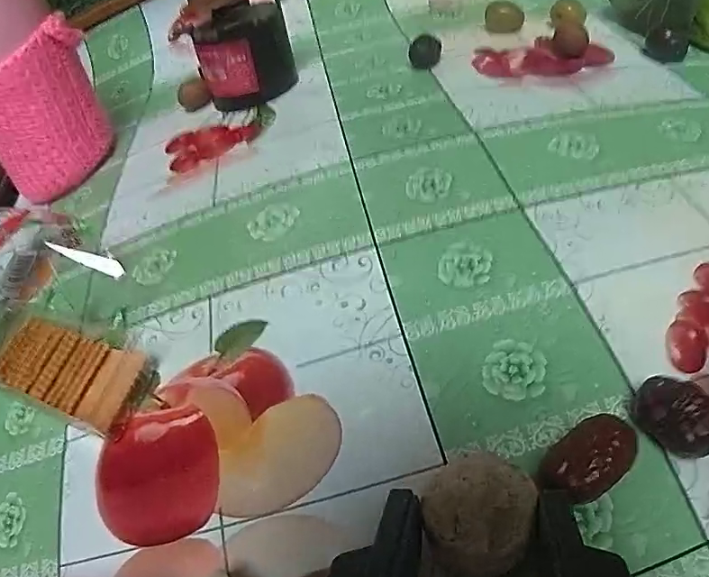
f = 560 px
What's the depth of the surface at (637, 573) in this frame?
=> approximately 0.110 m
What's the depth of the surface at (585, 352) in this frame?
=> approximately 0.157 m
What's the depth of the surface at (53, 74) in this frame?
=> approximately 0.279 m
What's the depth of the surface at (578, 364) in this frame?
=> approximately 0.155 m
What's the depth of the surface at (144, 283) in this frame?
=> approximately 0.235 m
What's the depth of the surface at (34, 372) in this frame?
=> approximately 0.194 m
